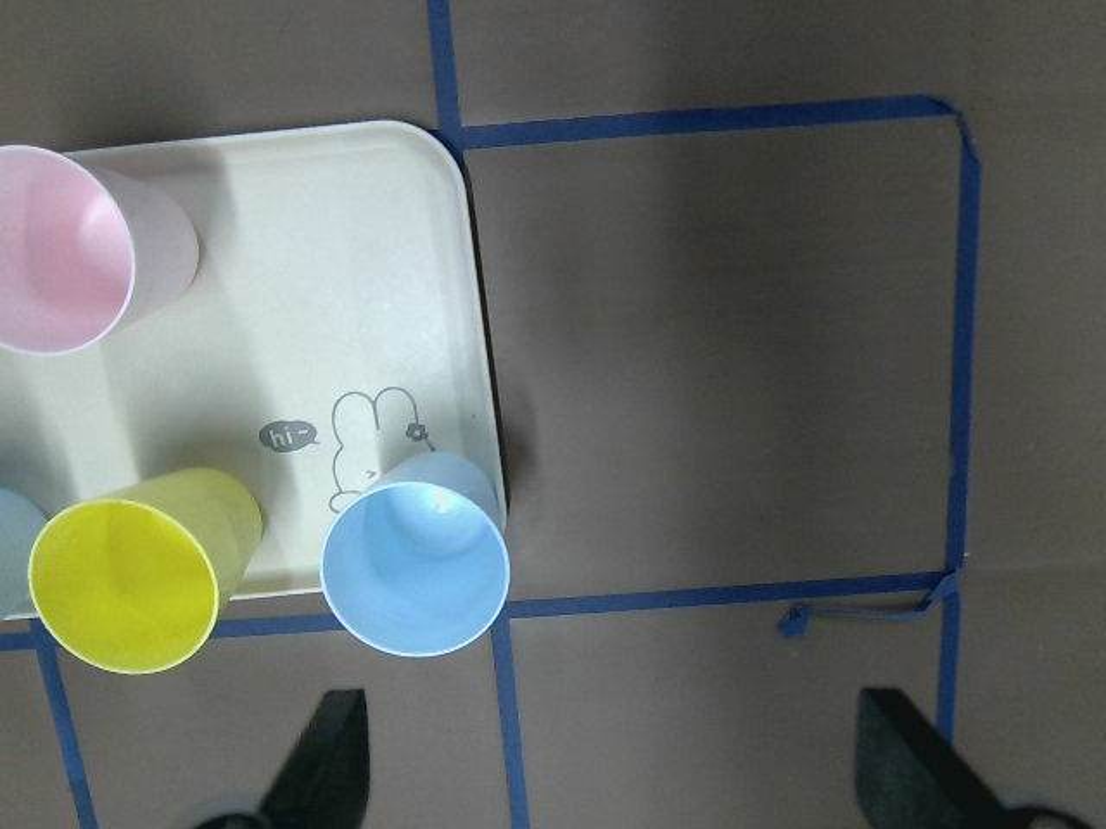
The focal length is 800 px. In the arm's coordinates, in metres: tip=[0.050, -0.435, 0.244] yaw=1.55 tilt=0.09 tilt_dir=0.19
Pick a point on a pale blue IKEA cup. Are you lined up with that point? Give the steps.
Pale blue IKEA cup: at (21, 518)
Spot straight below the gripper: (576, 435)
Offset right in the picture ~ -0.266 m
Offset up in the picture ~ -0.028 m
Picture right, in the arm's axes = (cos(yaw), sin(yaw)) = (cos(1.55), sin(1.55)) = (0.021, 1.000)
Picture up, in the arm's axes = (-sin(yaw), cos(yaw)) = (-1.000, 0.021)
Move = offset right * picture right + offset up * picture up = -0.266 * (0.021, 1.000) + (-0.028) * (-1.000, 0.021) = (0.022, -0.267) m
New position = tip + move = (0.050, -0.435) + (0.022, -0.267) = (0.072, -0.702) m
Distance to move = sqrt(0.022**2 + (-0.267)**2) = 0.268 m
Lined up (within 0.02 m)? 0.268 >= 0.02, so no
